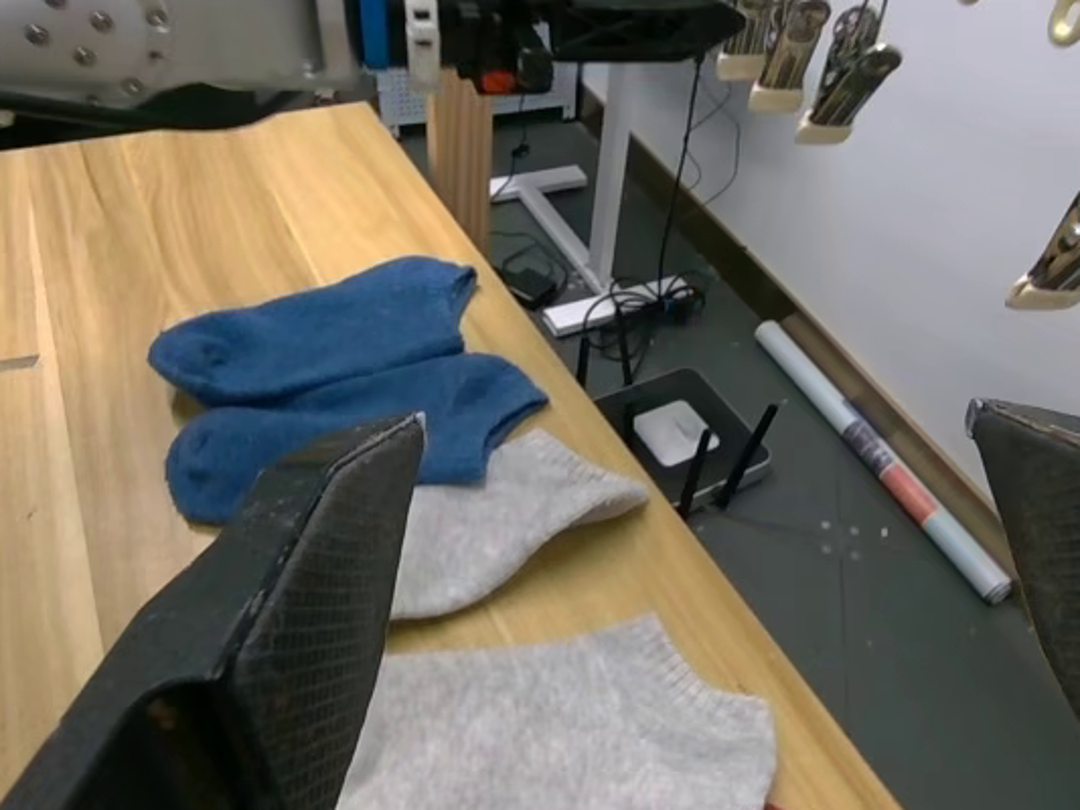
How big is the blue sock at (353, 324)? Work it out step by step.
Actual size ≈ 17.6 cm
Edges: (163, 374), (471, 294)
Size in pixels = sqrt((471 - 163)^2 + (374 - 294)^2) = 318 px
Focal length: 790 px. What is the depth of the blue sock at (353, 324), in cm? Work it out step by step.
Depth = focal length * actual size / size in pixels = 790 * 17.6 / 318 = 43.7 cm
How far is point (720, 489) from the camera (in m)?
1.179
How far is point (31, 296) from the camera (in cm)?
45.5
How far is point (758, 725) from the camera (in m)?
0.316
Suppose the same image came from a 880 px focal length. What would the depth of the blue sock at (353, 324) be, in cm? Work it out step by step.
Depth = focal length * actual size / size in pixels = 880 * 17.6 / 318 = 48.7 cm
